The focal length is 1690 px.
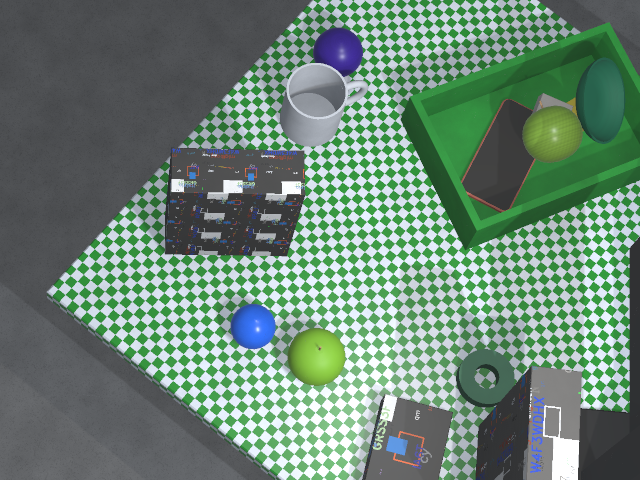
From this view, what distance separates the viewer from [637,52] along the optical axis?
3.085 m

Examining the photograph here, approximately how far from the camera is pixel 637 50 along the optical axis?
10.125 feet

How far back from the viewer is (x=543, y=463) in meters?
1.824

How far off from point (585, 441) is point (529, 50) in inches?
21.68

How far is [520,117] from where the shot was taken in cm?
226.9

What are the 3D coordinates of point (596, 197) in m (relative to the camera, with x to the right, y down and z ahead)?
(0.369, -0.057, 2.254)

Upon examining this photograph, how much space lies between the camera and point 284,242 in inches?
83.61

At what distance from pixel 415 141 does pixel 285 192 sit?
32.3 centimetres

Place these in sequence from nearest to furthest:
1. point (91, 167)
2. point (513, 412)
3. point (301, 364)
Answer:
point (513, 412)
point (301, 364)
point (91, 167)

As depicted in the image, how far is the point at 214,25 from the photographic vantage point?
3.002 m

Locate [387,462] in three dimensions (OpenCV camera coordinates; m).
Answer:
(0.082, 0.272, 2.059)

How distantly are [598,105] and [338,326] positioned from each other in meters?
0.457

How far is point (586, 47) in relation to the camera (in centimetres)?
228.5

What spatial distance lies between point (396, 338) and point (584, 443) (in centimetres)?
27.1

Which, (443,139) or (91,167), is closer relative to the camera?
(443,139)

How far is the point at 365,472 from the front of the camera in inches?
81.34

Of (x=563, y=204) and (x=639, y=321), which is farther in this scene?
(x=563, y=204)

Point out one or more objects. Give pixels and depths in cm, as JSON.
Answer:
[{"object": "box", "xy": [233, 201], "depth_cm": 198.4}, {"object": "phone", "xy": [500, 159], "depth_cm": 224.5}]
